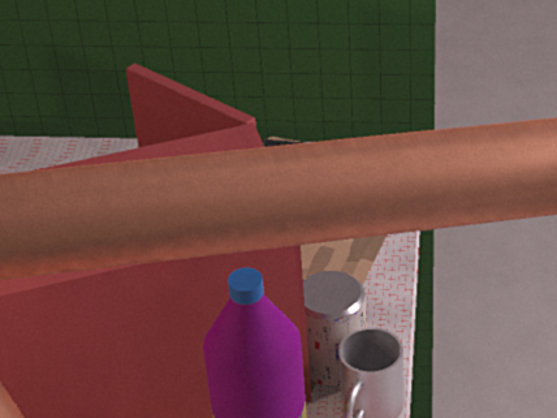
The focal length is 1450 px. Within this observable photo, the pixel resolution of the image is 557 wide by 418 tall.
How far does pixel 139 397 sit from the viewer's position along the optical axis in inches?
58.13

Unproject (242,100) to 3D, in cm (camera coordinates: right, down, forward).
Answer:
(-5.2, -15.7, 210.4)

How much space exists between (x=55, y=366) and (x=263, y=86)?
0.77 m

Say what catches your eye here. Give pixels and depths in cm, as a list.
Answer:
- can (331, 320): 150.1 cm
- bottle (259, 408): 129.4 cm
- mug (371, 388): 148.5 cm

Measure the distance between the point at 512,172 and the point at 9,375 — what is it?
625 mm

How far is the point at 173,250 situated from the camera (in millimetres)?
956

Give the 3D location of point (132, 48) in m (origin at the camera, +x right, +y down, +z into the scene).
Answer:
(-0.208, -0.228, 2.067)

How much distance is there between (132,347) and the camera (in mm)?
1430

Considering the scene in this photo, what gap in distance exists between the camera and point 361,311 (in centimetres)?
151.8

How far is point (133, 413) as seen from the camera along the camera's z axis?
1.49 metres

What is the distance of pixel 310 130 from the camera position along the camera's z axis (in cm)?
212.6

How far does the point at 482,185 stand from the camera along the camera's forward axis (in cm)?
98.1

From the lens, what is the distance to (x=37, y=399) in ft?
4.72
